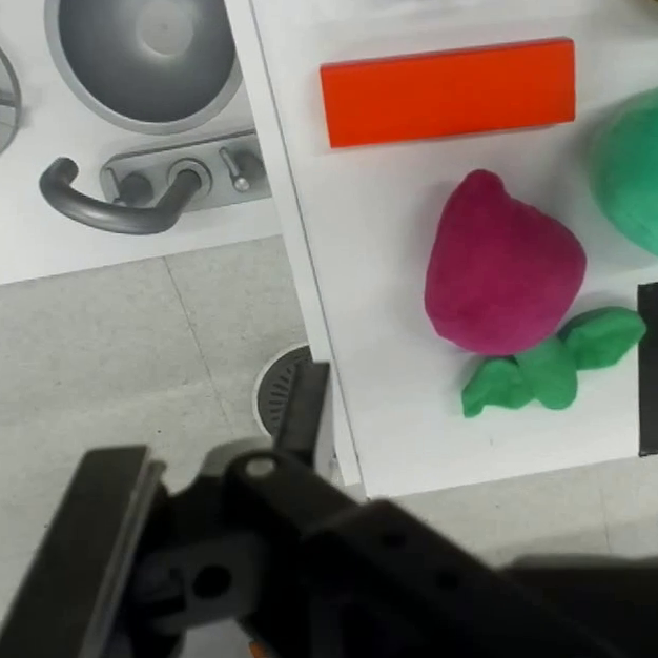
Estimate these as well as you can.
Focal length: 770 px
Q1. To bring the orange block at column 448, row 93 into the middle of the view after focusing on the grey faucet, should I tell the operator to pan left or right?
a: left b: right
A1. b

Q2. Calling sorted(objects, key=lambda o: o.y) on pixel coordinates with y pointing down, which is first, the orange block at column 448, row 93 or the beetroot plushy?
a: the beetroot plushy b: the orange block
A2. b

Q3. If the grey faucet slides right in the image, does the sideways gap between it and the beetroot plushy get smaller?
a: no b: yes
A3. b

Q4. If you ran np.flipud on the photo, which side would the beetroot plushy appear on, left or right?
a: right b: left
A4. a

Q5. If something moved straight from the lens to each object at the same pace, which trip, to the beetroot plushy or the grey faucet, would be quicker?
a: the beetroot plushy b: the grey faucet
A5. a

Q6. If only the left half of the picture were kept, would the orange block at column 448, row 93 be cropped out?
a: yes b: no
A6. a

